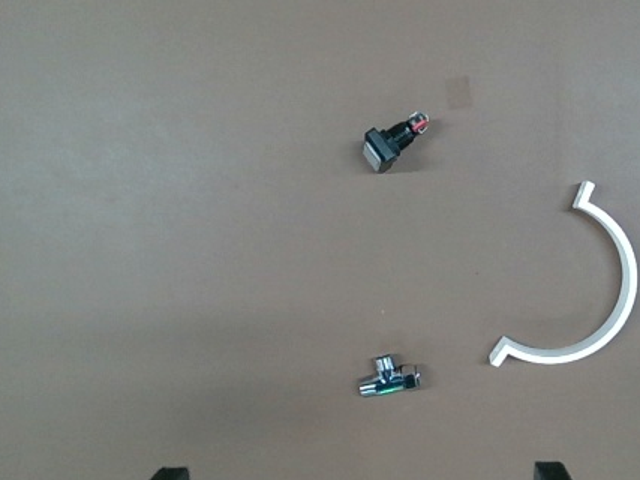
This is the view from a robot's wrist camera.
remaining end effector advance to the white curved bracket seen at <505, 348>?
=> About 0.39 meters.
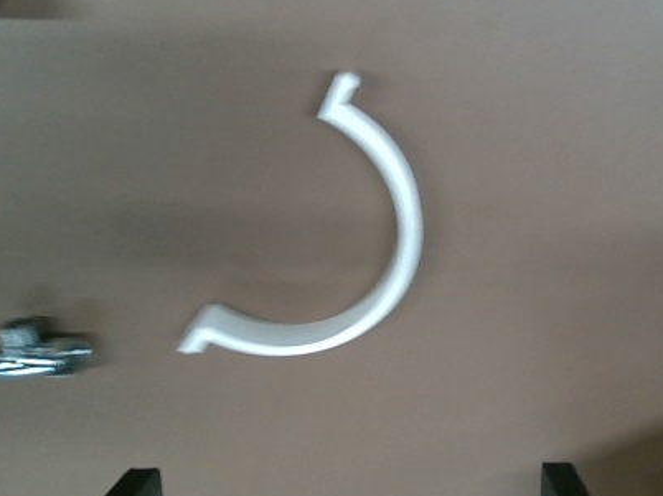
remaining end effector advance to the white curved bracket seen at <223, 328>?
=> About 0.22 meters.
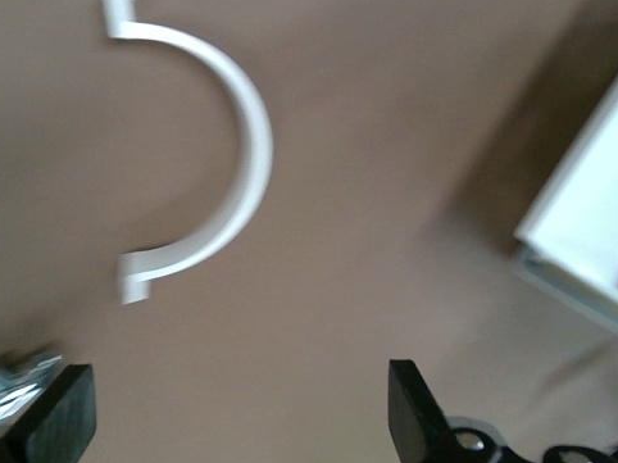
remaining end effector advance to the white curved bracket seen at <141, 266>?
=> About 0.17 meters.
